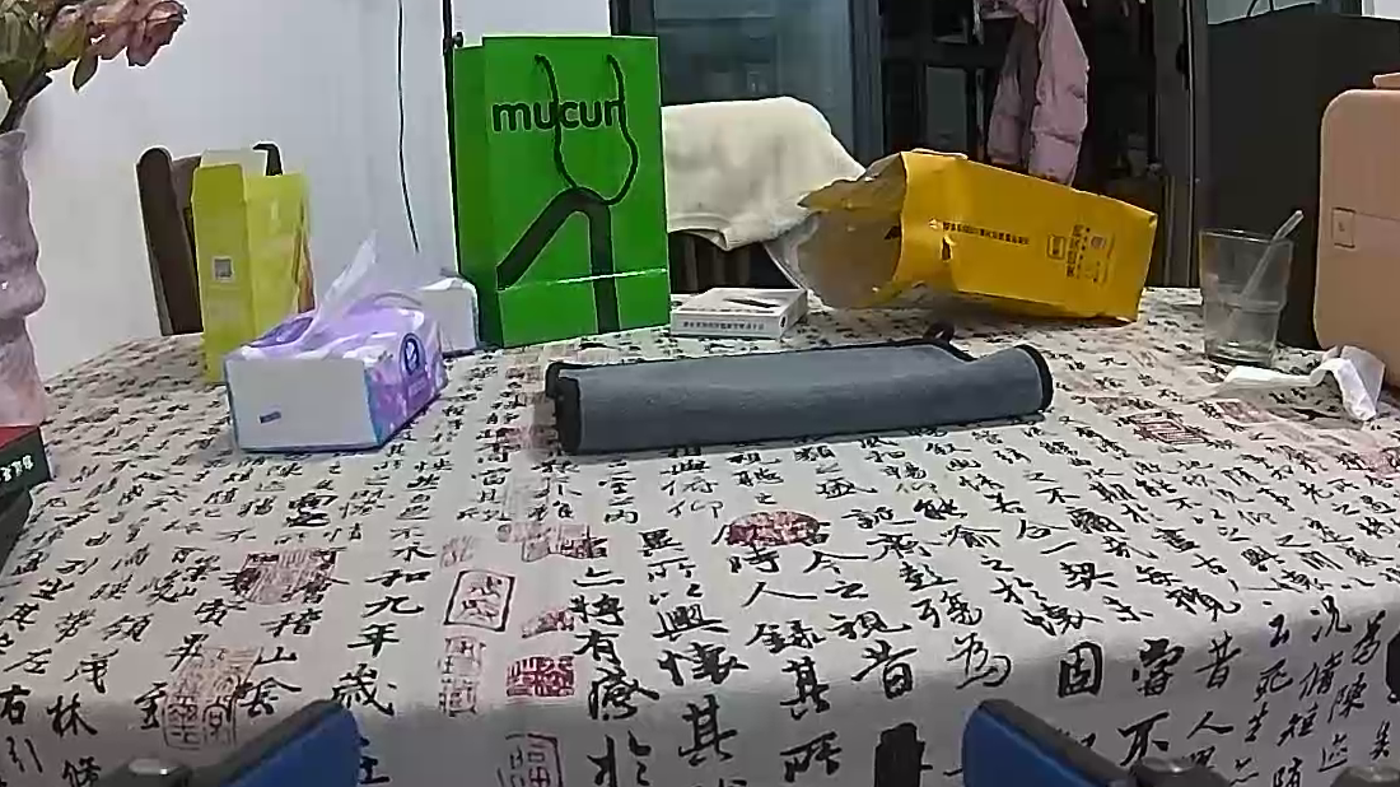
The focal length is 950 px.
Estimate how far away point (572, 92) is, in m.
0.772
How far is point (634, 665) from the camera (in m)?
0.307
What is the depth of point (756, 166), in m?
1.673
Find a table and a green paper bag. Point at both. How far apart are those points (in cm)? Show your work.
Table: at (670, 595), depth ≈ 35.2 cm
Green paper bag: at (561, 187), depth ≈ 79.3 cm
Difference in the image plane ≈ 30.5 cm
Depth difference = 79.3 − 35.2 = 44.1 cm
Straight-line distance = √(difference in the image plane² + depth difference²) = √(30.5² + 44.1²) = 53.6 cm
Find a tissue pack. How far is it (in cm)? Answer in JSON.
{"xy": [332, 385], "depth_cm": 52.3}
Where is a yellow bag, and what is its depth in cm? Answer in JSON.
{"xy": [988, 245], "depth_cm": 75.0}
